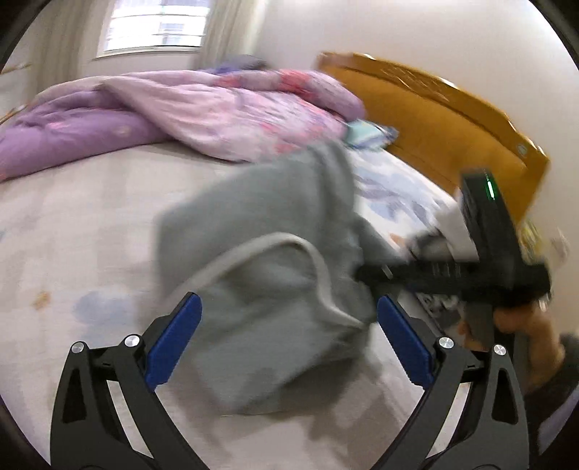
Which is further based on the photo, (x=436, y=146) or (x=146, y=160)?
(x=436, y=146)

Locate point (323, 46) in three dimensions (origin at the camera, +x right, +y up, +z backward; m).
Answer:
(0.298, 1.663, -1.426)

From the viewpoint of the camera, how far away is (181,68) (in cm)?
191.1

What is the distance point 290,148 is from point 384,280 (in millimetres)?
560

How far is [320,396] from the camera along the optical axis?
0.191 meters

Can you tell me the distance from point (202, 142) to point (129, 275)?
1.329 ft

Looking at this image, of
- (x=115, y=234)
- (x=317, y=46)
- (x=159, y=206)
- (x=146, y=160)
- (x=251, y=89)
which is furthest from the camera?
(x=317, y=46)

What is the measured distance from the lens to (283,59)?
5.991ft

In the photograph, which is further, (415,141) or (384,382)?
(415,141)

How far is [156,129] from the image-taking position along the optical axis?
497mm

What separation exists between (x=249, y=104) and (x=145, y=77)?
2.068 ft

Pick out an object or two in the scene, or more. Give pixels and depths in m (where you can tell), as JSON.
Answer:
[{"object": "wooden headboard", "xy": [452, 119], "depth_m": 0.822}, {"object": "grey sweatshirt", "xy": [261, 274]}, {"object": "pale bed sheet", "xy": [72, 231]}]

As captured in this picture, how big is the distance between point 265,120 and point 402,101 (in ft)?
3.121

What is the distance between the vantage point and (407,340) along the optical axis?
0.249 ft

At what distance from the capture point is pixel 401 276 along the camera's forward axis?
16.9cm

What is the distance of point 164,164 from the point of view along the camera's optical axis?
45.5cm

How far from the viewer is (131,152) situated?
46.0cm

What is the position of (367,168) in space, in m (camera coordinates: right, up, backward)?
(0.311, 0.263, -0.826)
